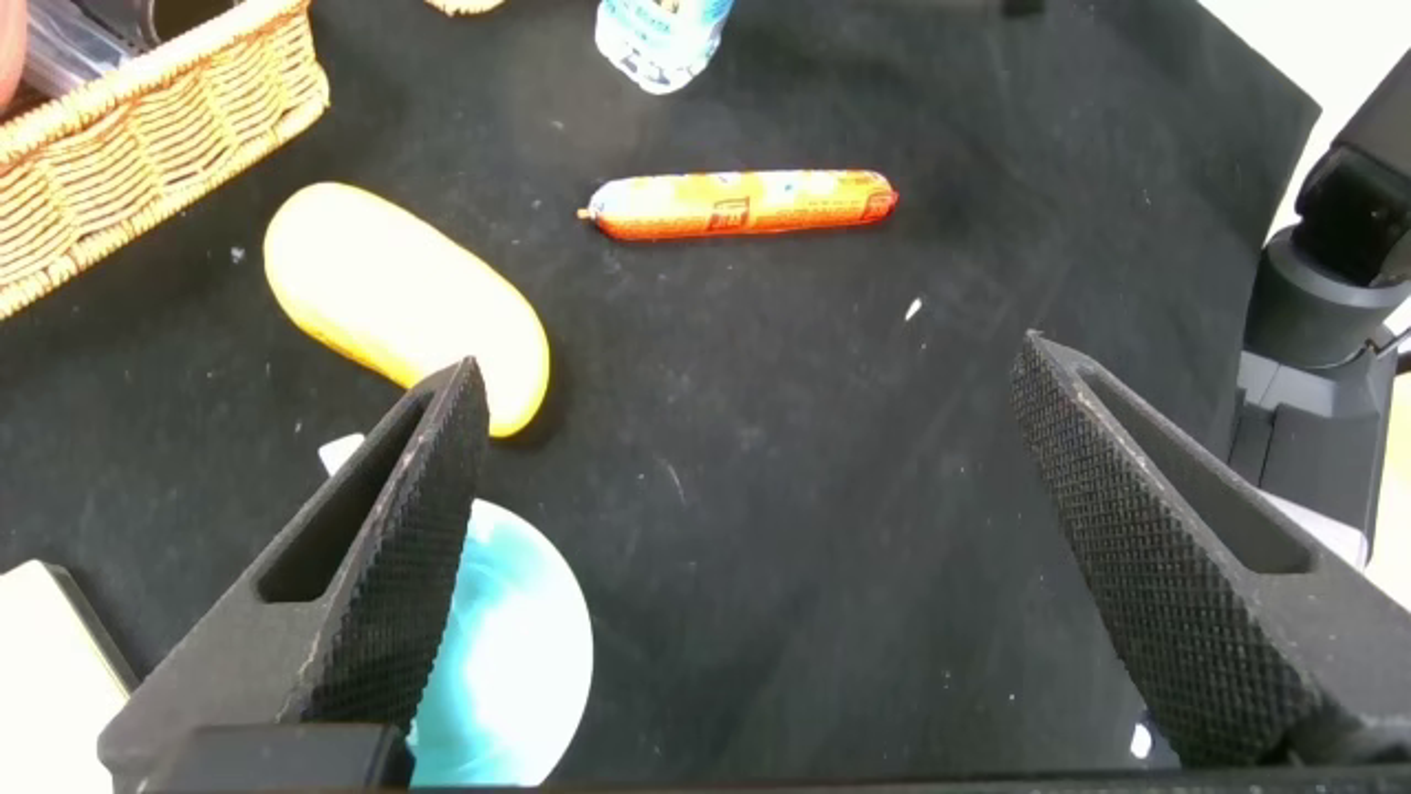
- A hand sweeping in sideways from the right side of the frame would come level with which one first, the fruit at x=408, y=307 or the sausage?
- The sausage.
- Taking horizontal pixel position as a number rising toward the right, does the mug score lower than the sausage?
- Yes.
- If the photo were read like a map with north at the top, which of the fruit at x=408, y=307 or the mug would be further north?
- The fruit.
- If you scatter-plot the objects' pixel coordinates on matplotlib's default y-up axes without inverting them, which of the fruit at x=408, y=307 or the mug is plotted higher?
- The mug.
